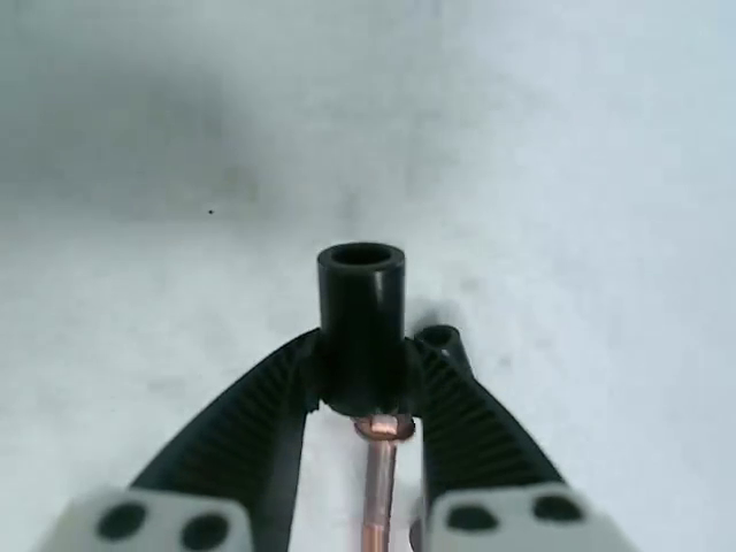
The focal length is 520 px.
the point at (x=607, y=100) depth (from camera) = 20.1 centimeters
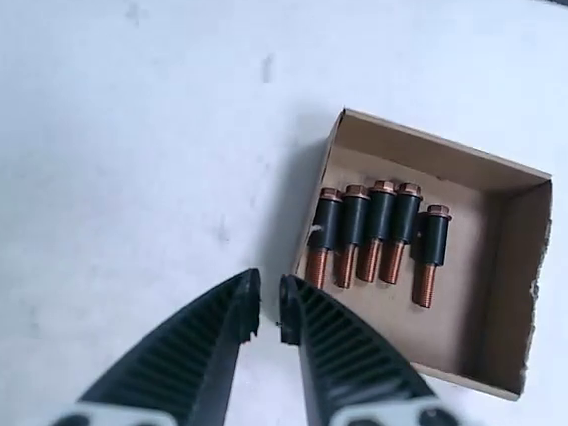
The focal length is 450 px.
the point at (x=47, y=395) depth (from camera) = 29.0 centimeters
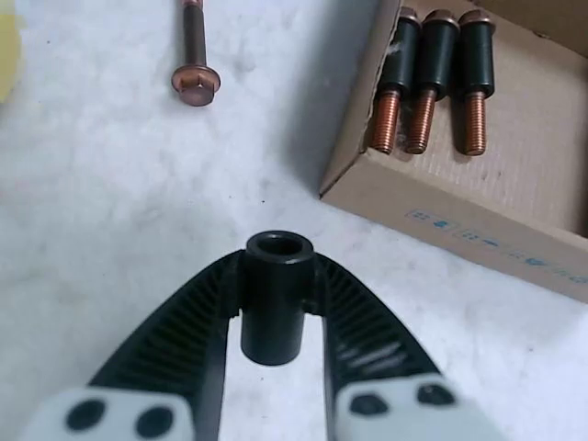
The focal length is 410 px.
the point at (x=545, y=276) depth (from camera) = 18.1 centimeters
